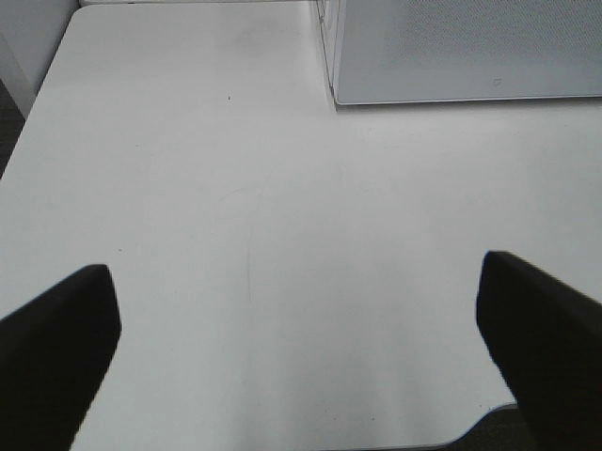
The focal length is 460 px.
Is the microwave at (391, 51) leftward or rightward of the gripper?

right

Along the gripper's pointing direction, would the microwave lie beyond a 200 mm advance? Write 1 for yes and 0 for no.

1

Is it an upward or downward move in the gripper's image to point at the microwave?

up

